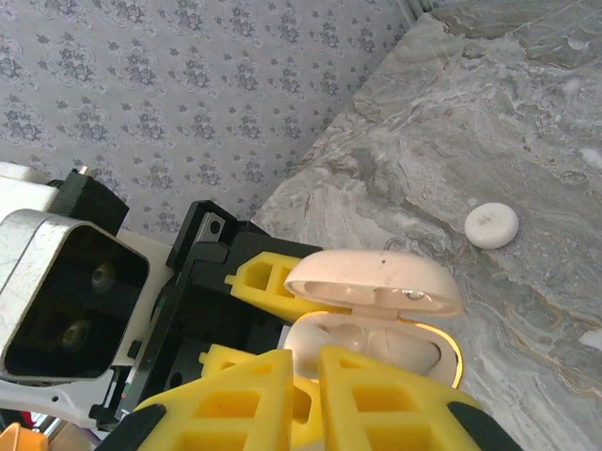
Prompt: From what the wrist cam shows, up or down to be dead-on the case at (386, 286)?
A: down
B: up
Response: B: up

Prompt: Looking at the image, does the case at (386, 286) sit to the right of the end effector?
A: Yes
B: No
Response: A: Yes

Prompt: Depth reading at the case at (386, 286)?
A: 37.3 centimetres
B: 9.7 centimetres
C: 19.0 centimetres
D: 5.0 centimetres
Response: B: 9.7 centimetres

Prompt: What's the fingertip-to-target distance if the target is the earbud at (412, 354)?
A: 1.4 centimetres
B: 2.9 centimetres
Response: B: 2.9 centimetres

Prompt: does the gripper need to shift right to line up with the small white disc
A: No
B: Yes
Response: B: Yes

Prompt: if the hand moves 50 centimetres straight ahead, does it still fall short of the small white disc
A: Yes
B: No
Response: B: No

